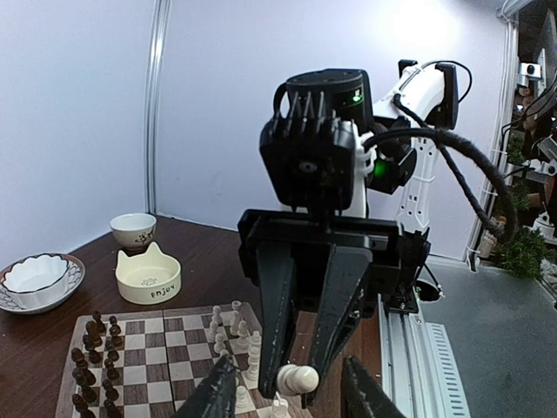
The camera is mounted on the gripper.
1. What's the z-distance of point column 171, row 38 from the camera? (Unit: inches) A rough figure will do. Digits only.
30
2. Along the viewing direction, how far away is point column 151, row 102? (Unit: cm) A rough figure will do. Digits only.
82
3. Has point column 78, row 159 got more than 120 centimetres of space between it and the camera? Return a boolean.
false
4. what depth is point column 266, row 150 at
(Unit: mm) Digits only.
110
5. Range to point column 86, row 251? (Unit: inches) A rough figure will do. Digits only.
24
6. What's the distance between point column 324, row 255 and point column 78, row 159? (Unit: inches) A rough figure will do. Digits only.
28
